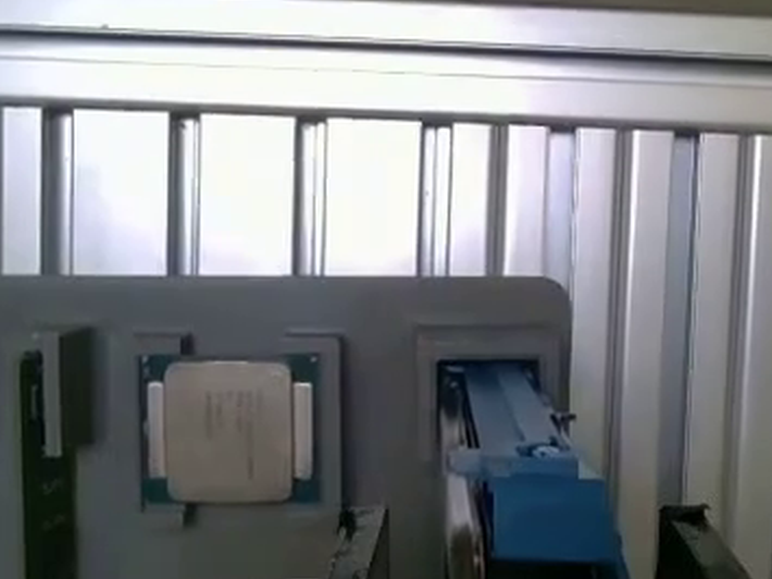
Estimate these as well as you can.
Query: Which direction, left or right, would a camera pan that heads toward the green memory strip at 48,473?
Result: left
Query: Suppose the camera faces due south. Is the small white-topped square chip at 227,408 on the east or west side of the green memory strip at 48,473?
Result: west
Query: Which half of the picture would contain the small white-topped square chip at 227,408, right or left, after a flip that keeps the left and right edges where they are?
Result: left
